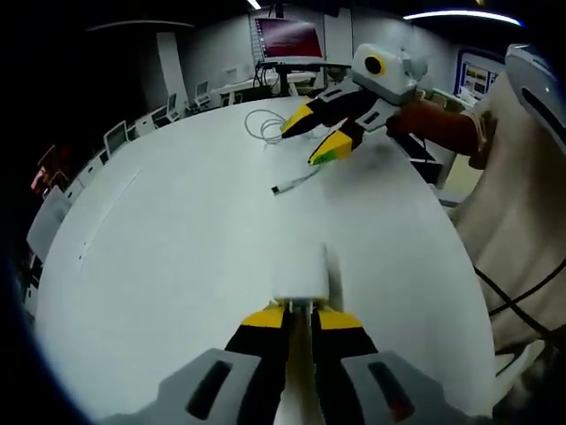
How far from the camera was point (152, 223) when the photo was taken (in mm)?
204

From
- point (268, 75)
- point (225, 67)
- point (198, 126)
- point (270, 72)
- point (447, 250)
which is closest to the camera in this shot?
point (447, 250)

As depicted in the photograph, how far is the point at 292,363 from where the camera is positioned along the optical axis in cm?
9.3

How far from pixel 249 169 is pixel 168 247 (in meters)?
0.156

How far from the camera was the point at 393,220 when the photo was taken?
176 mm

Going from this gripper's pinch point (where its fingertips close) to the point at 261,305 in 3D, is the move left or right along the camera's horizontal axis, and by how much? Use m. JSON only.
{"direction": "left", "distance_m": 0.025}

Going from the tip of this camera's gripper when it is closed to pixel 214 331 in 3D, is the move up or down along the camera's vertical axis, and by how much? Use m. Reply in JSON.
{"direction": "down", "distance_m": 0.038}

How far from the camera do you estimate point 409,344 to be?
0.096 meters

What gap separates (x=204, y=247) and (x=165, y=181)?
20.0 cm

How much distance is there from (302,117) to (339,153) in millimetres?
65

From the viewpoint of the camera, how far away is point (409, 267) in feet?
0.456

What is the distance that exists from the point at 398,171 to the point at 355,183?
0.079 m

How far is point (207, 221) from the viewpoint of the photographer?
19.7cm

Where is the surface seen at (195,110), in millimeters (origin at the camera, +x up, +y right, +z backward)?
(2377, -2238, -3161)

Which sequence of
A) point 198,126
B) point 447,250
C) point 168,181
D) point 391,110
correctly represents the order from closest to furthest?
point 447,250, point 391,110, point 168,181, point 198,126

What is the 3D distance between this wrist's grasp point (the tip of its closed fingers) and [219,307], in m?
0.064

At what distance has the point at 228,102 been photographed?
6.094ft

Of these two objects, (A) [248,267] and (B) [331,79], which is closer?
(A) [248,267]

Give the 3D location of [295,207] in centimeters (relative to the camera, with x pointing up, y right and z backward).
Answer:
(1.1, -0.1, -19.9)

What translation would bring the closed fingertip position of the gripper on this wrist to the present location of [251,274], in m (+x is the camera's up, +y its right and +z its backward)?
(0.003, -0.036, -0.027)

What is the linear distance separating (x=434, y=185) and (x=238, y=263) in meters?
0.574

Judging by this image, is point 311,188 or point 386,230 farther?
point 311,188

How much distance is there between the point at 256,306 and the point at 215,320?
0.121 feet

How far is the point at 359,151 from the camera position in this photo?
10.72 inches

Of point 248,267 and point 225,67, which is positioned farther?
point 225,67

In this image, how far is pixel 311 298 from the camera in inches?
4.07

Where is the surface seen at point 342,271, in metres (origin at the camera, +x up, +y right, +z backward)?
(-0.044, 0.038, -0.146)
